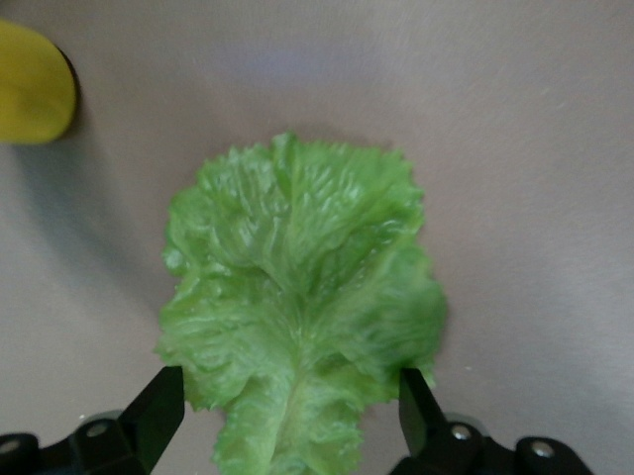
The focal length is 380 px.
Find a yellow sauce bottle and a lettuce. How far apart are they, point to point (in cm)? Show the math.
Yellow sauce bottle: pixel (38, 96), depth ≈ 14.8 cm
Lettuce: pixel (307, 299), depth ≈ 14.9 cm
Gap across the image ≈ 13.2 cm
Depth gap = 14.9 - 14.8 = 0.1 cm
Distance = sqrt(gap across the image^2 + depth gap^2) = sqrt(13.2^2 + 0.1^2) = 13.2 cm
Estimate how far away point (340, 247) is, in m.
0.142
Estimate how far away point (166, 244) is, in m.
0.167
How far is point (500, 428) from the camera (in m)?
0.154
